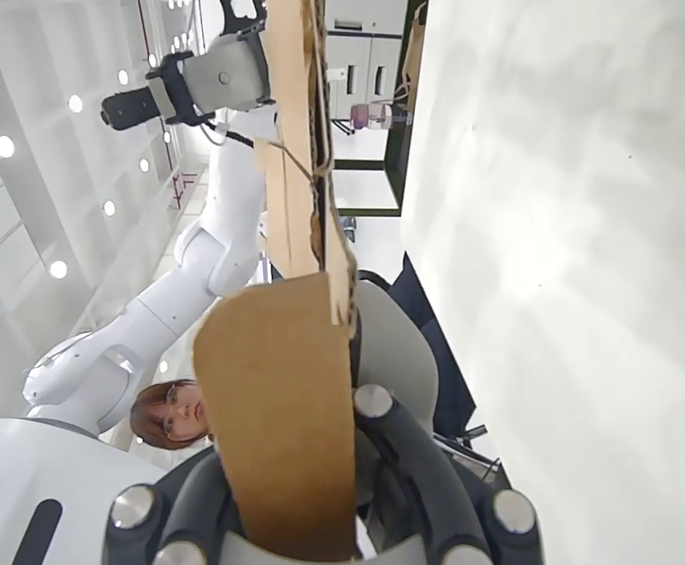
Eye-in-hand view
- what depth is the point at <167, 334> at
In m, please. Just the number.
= 0.554
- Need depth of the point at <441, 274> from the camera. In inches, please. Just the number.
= 20.8
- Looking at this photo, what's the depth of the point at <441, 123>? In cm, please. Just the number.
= 50.3
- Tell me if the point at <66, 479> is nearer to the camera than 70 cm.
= yes
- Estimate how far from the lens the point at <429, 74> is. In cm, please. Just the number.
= 53.6
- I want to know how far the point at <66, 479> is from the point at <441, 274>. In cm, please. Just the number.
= 49.5
